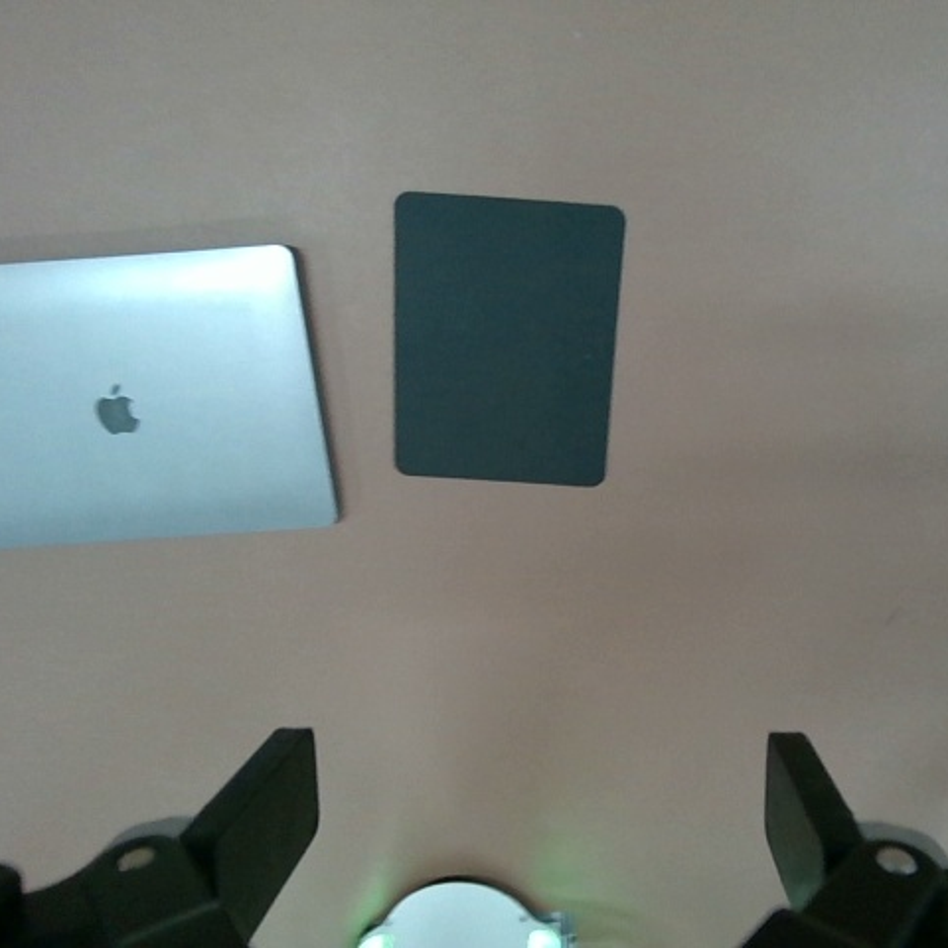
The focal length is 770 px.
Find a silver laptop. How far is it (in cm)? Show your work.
Pixel: (137, 399)
Endpoints: (125, 258), (144, 535)
Size in the image = sqrt((144 - 125)^2 + (535 - 258)^2) = 278 px
Actual size: about 21.1 cm
Depth = focal length * actual size / size in the image = 770 * 21.1 / 278 = 58.4 cm
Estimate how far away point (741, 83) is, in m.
0.522
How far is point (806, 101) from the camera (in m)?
0.526
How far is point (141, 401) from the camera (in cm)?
56.6
